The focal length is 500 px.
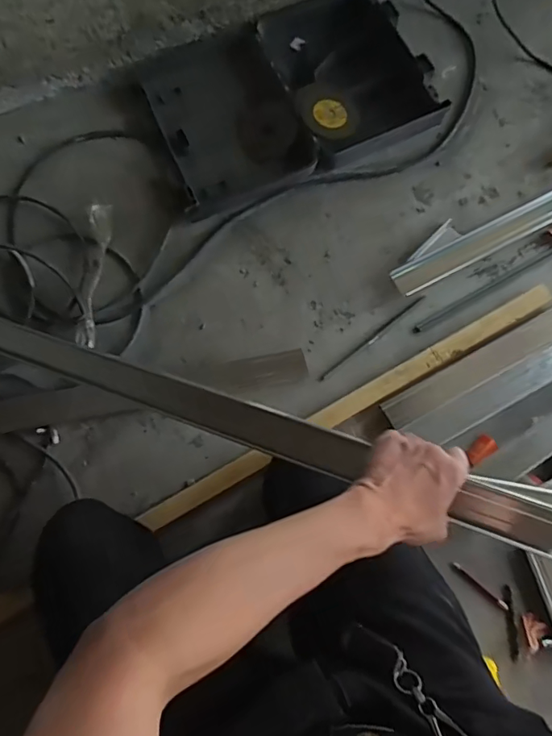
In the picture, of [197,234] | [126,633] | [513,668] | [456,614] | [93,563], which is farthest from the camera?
[197,234]

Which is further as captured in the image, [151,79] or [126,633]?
[151,79]

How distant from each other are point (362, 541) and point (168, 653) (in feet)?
0.60

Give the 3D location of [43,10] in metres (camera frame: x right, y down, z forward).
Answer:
(-0.359, -0.553, 0.753)

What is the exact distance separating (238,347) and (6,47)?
61.3cm

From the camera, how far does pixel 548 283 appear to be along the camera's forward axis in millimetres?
828

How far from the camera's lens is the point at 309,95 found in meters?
0.86

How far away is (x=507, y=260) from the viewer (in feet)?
2.80

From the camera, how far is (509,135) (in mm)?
889

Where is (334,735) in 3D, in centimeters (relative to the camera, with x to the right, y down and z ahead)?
(4.9, 30.7, 42.9)

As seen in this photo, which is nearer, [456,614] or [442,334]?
[456,614]

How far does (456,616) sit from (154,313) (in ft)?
1.95

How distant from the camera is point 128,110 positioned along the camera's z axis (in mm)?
888

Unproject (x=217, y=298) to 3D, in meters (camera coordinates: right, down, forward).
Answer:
(-0.098, -0.117, 0.830)

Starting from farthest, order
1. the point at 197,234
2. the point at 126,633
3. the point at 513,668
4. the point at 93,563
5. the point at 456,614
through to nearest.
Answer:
the point at 197,234
the point at 513,668
the point at 93,563
the point at 456,614
the point at 126,633

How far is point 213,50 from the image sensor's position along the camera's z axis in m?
0.90

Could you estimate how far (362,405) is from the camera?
78.6cm

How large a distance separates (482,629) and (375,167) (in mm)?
776

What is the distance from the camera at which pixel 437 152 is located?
89.4 cm

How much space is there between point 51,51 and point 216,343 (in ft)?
1.85

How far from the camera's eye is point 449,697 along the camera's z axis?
18.01 inches

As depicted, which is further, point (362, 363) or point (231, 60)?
point (231, 60)

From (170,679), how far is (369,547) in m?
0.19
